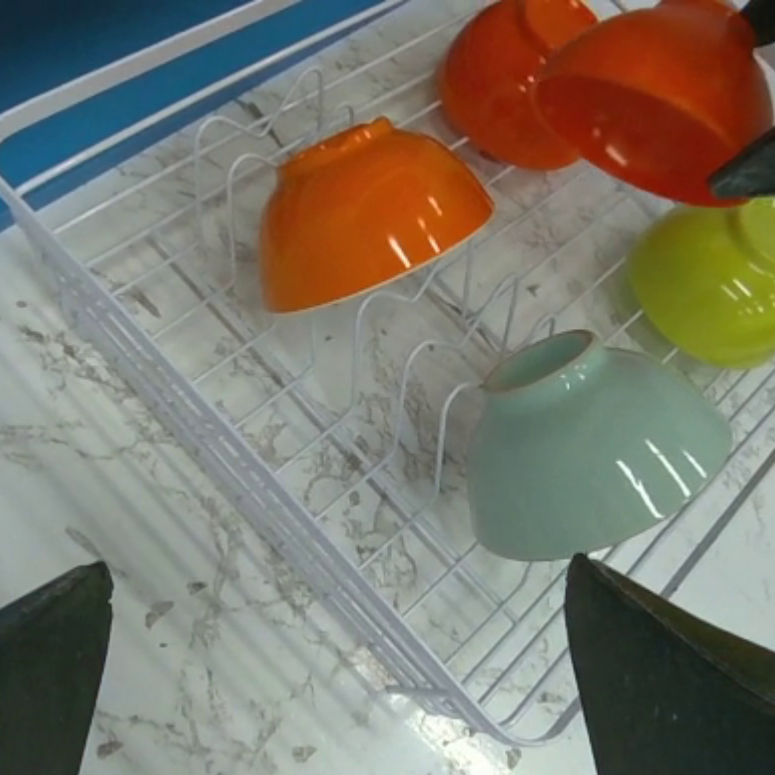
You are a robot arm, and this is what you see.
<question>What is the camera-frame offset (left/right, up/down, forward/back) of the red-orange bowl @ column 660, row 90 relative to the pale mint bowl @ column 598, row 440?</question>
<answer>right 0.024 m, up 0.137 m, back 0.003 m</answer>
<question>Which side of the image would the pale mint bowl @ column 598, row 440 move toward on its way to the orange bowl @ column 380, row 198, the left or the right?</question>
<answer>left</answer>
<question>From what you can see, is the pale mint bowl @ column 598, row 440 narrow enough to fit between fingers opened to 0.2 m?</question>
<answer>yes</answer>
